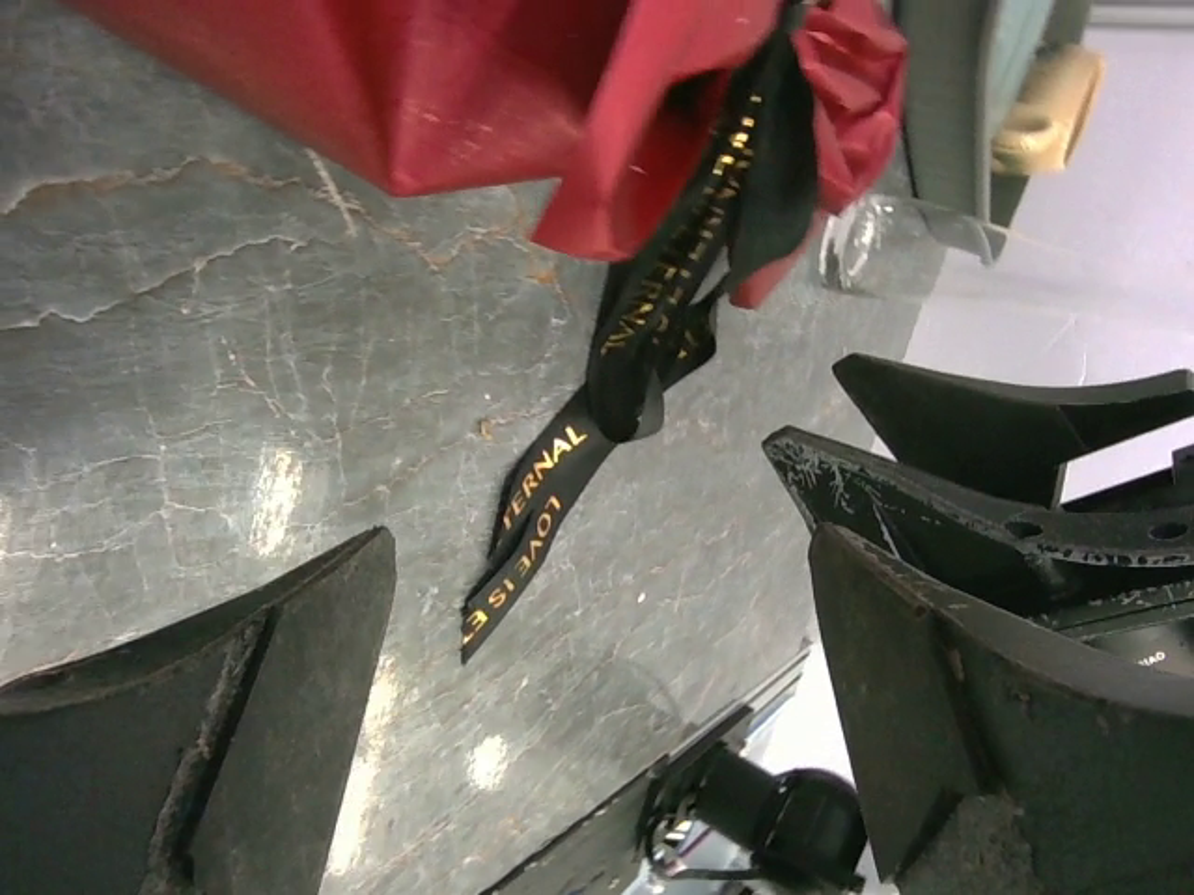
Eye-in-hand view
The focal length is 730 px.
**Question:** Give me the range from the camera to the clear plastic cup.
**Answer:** 48.9 cm.

